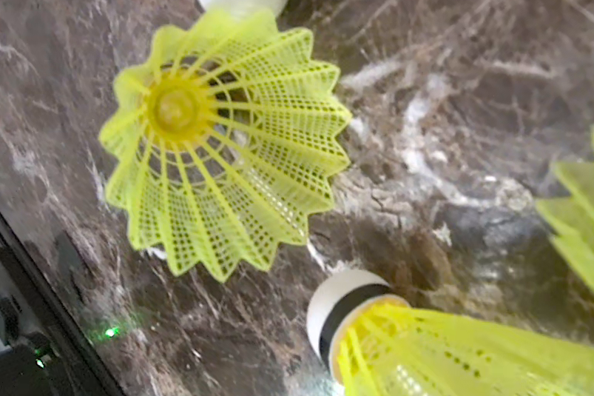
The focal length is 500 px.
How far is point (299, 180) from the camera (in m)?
0.154
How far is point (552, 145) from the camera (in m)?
0.109
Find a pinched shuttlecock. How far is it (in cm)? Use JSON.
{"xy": [227, 123], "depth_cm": 16.5}
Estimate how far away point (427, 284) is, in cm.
13.8
